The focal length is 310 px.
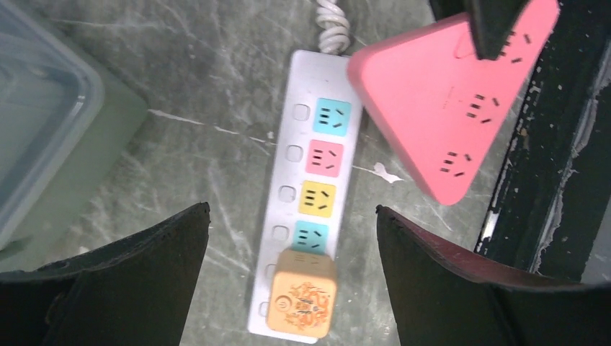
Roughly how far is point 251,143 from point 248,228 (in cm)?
9.6

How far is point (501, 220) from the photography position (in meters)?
0.344

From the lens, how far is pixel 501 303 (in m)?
0.056

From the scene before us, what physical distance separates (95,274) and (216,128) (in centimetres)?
29.2

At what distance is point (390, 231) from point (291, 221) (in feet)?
0.662

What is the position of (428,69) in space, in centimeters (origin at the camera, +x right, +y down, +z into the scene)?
(7.6, -6.5, 19.1)

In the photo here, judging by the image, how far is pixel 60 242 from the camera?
1.187 ft

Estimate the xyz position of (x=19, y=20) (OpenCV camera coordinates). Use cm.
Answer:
(-20.8, -11.3, 22.6)

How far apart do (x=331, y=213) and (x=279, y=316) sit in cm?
10.9

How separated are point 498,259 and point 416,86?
0.855 feet

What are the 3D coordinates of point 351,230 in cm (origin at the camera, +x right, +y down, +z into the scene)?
(5.3, 6.2, 35.1)

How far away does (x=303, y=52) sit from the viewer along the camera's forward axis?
0.308 m

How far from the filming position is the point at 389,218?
0.425 ft

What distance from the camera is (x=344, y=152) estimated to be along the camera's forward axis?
0.314 metres

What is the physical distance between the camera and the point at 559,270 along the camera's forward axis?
0.341 metres

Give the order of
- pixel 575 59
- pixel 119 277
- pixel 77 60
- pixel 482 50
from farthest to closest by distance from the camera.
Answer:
1. pixel 575 59
2. pixel 77 60
3. pixel 482 50
4. pixel 119 277

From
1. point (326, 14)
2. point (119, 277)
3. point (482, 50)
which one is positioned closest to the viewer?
point (119, 277)

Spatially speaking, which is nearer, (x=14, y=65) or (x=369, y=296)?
(x=14, y=65)

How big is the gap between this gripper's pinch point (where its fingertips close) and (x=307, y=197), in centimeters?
17.0

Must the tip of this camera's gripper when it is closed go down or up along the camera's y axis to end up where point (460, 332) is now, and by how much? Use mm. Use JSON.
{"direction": "down", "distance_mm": 19}

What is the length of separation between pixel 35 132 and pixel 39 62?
0.050 metres

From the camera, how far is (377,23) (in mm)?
333

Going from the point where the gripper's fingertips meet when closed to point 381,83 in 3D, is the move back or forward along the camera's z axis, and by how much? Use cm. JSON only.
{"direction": "forward", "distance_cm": 3.9}

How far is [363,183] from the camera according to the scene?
0.346m

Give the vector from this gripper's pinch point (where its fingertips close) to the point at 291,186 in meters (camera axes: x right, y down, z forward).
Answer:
(-0.007, -0.006, 0.169)

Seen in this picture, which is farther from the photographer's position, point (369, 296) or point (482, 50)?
point (369, 296)
